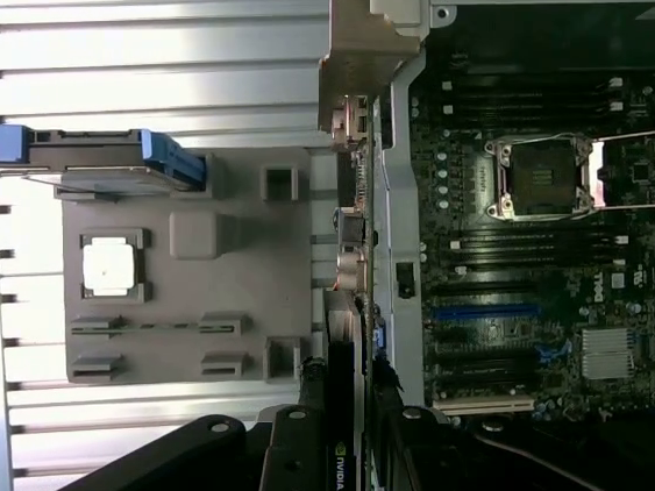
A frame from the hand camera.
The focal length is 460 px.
- Please report the distance between the lens and the point at x=113, y=349. Report lengths in cm.
- Roughly 40.4 centimeters.
- Give me the depth of the point at x=593, y=12. Report lengths in cm.
- Maybe 26.7 centimeters.
- Camera distance of the gpu near x=346, y=449 (cm)? Not visible? Then just say absent.
- It's roughly 13.2 centimeters from the lens.
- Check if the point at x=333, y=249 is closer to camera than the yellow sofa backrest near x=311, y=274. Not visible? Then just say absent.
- absent
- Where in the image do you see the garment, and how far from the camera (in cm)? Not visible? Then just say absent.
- absent
